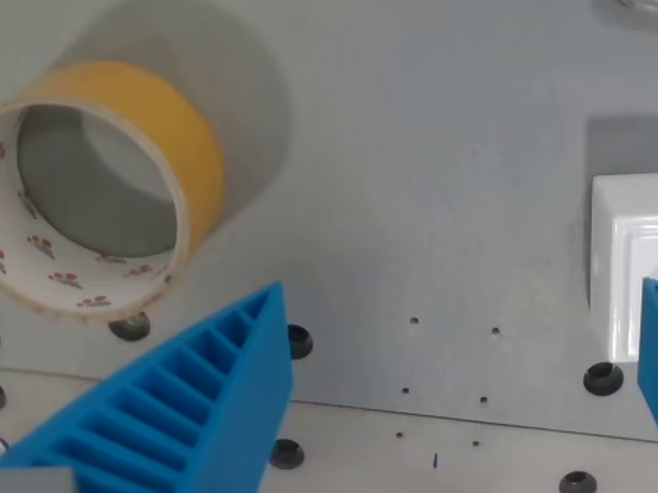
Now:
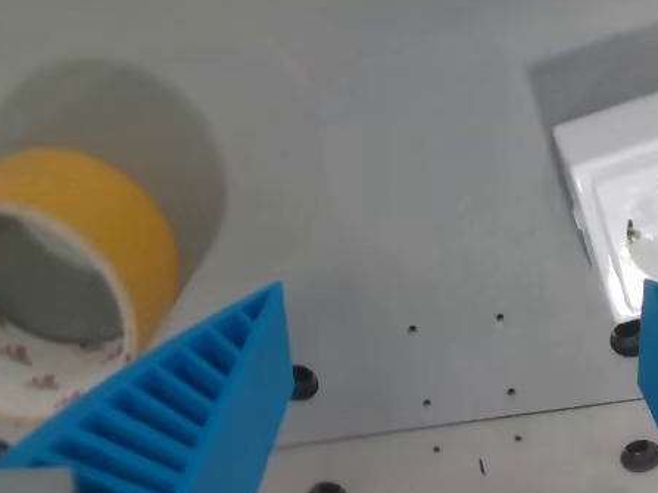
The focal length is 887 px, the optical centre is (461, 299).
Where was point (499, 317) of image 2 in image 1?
[495, 330]
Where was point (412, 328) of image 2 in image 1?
[413, 320]
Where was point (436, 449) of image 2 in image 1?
[399, 435]
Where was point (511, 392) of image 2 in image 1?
[484, 400]
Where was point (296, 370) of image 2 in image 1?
[294, 331]
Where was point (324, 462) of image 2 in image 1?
[292, 421]
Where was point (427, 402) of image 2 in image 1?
[406, 390]
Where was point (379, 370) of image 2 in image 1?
[371, 349]
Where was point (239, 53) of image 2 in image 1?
[341, 33]
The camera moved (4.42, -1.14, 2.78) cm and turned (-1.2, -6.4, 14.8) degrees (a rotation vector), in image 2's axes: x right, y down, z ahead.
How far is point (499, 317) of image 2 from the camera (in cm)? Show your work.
In image 1: (495, 330)
Lens distortion: small
With the camera's turn undone = (495, 330) rotated by (1.2, 6.4, -14.8) degrees = (598, 289)
Parallax in x = 598 - 499 = 99 px
Pixels from centre = 598 - 461 = 137 px
Depth = (focal length · move right - pixels from centre · move ahead) / parallax = (887 · 4.42 - 137 · 2.78) / 99 = (3920.54 - 380.86) / 99 = 3539.68 / 99 = 35.8 cm
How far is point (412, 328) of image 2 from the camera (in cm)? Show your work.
In image 1: (413, 320)
Lens distortion: small
With the camera's turn undone = (413, 320) rotated by (1.2, 6.4, -14.8) degrees = (516, 300)
Parallax in x = 516 - 412 = 104 px
Pixels from centre = 516 - 461 = 55 px
Depth = (focal length · move right - pixels from centre · move ahead) / parallax = (887 · 4.42 - 55 · 2.78) / 104 = (3920.54 - 152.9) / 104 = 3767.64 / 104 = 36.2 cm
